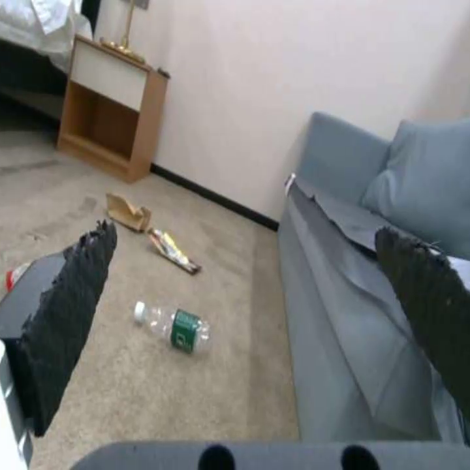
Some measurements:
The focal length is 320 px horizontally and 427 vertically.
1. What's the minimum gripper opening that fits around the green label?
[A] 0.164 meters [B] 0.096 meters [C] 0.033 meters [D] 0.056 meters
D
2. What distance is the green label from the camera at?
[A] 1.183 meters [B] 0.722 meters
B
